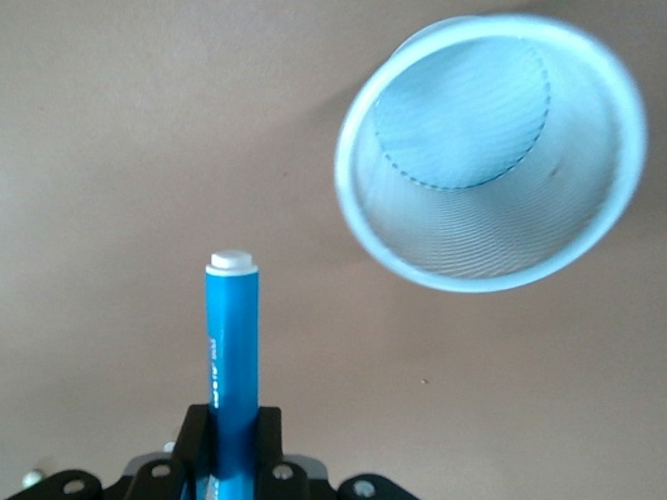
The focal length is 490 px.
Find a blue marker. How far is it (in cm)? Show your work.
Pixel: (231, 347)
Edges: (210, 405), (259, 405)
Size in the image = 259 - 210 = 49 px
Real size: about 1.5 cm
Distance from the camera = focal length * real size / size in the image = 490 * 1.5 / 49 = 15.0 cm
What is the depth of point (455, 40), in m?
0.139
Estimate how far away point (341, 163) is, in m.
0.165
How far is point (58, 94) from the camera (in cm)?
29.2
